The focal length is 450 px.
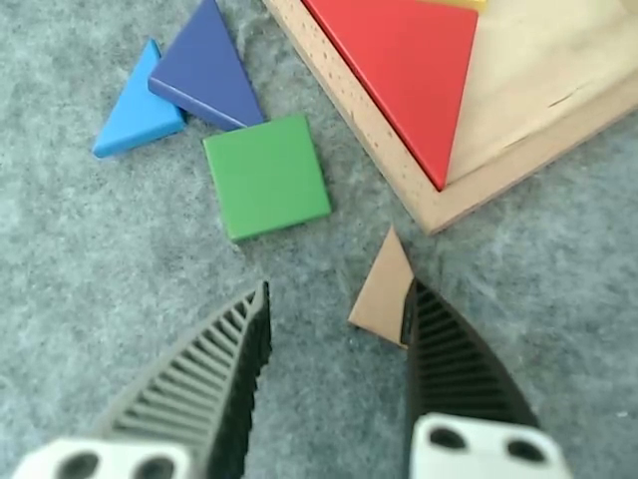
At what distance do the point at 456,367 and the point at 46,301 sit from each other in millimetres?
123

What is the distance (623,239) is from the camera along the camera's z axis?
0.455ft

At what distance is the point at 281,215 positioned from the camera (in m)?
0.130

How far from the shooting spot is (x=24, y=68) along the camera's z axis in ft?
0.522

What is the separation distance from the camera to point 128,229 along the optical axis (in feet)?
0.481

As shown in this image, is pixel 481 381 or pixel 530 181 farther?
pixel 530 181

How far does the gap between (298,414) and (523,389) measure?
0.219 feet

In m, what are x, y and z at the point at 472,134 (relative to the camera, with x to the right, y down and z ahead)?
(0.052, -0.032, 0.146)

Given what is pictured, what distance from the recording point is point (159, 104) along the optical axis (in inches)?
5.84

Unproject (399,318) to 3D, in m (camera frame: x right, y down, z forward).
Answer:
(0.026, 0.024, 0.130)

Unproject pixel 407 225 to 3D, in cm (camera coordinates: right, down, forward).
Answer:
(3.2, -0.3, 14.5)

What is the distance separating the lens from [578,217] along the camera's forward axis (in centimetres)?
14.0

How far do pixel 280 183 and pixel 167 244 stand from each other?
4.3 centimetres

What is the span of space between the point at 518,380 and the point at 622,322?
1.42 inches

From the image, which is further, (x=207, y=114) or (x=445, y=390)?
(x=207, y=114)

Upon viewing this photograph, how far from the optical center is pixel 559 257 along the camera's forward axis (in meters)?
0.138

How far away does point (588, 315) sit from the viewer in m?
0.136

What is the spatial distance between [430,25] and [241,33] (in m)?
0.065

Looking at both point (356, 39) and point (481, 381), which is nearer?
point (481, 381)

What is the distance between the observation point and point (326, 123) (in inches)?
6.02

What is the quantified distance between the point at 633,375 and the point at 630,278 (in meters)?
0.029
